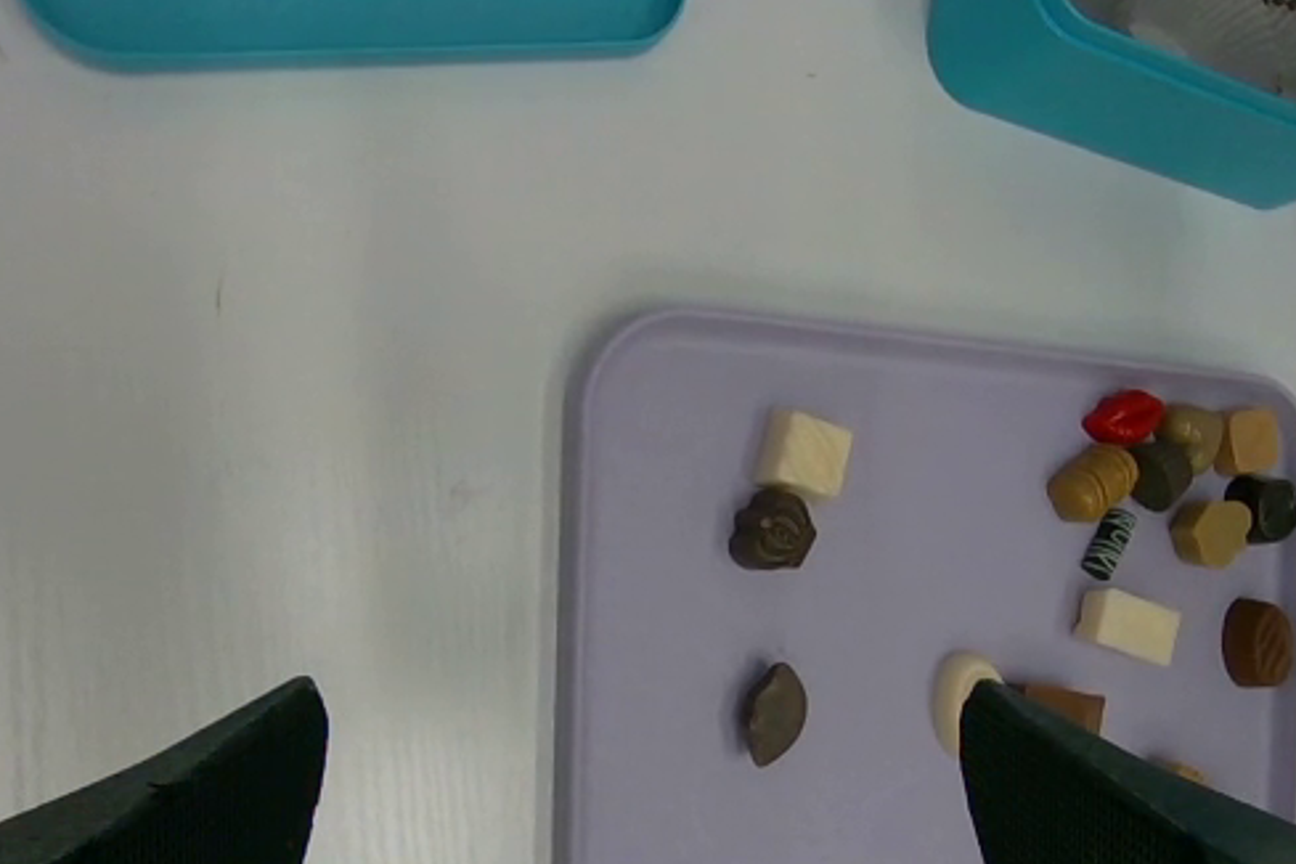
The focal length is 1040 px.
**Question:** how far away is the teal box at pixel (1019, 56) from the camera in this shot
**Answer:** About 33.3 cm.

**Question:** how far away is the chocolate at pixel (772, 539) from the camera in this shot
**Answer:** About 32.2 cm.

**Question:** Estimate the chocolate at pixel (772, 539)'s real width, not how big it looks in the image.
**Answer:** About 2.5 cm.

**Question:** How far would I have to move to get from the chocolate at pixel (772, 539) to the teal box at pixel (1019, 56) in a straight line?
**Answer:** About 17.7 cm.

